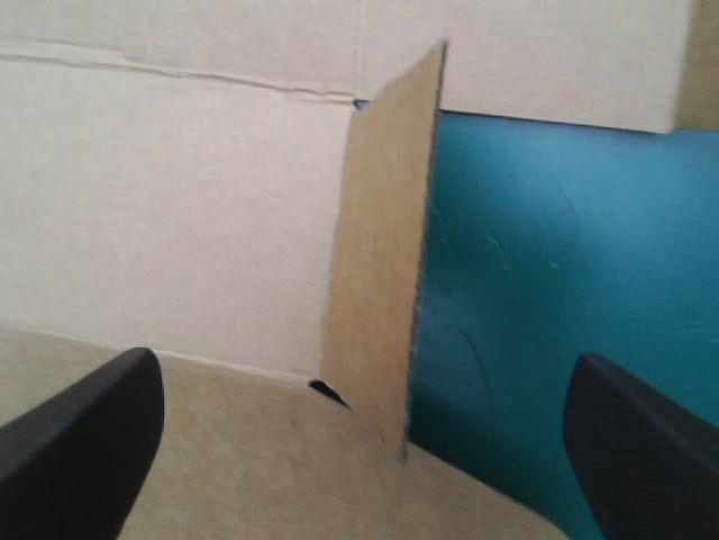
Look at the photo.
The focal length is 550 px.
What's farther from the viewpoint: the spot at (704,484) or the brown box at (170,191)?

the brown box at (170,191)

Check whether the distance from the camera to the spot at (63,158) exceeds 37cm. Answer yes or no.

no

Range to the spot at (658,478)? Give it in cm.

roughly 8.9cm

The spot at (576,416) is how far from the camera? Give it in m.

roughly 0.116m

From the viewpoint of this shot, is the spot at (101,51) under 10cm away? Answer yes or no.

no

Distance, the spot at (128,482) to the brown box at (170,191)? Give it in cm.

roughly 12.7cm

